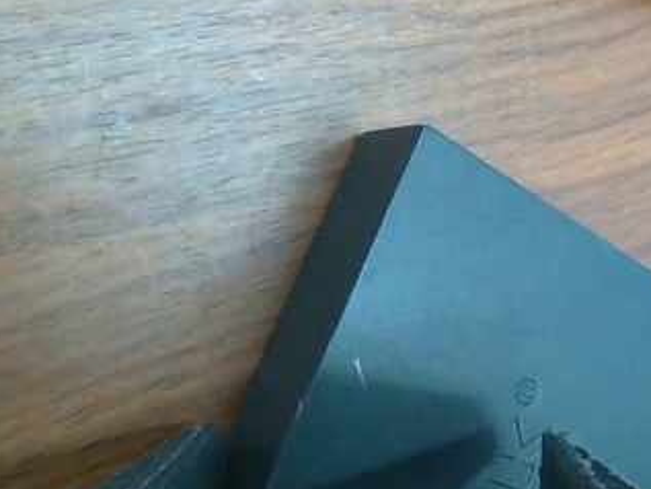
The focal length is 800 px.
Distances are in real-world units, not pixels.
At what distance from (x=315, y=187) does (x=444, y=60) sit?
0.040m

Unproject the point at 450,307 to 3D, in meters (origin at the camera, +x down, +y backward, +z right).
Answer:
(0.012, -0.147, 0.023)

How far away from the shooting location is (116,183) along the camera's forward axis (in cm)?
14.7

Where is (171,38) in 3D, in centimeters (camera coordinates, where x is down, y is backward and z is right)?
(-3.6, -15.0, -2.7)

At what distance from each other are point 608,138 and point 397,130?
0.225ft

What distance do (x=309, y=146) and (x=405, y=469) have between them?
65 millimetres

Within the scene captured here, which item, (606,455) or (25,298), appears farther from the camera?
(606,455)

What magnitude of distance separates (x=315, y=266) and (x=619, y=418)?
74 mm

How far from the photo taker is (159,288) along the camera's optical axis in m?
0.151

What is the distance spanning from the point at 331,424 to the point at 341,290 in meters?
0.023

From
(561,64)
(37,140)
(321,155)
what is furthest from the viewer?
(561,64)

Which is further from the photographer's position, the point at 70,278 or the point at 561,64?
the point at 561,64

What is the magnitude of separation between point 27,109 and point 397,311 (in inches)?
2.77

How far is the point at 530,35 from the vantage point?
180 millimetres

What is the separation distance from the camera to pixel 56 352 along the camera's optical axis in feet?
0.473

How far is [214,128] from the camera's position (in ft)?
0.503

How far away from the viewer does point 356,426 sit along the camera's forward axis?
0.463 ft

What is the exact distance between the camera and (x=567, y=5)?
0.184 m

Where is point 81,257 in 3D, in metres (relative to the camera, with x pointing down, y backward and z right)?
(0.003, -0.145, -0.042)

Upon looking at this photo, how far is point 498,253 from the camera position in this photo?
15.1 centimetres

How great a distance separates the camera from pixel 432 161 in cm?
14.4

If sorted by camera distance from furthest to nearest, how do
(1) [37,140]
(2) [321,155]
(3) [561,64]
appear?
1. (3) [561,64]
2. (2) [321,155]
3. (1) [37,140]

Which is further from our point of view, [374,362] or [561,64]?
[561,64]
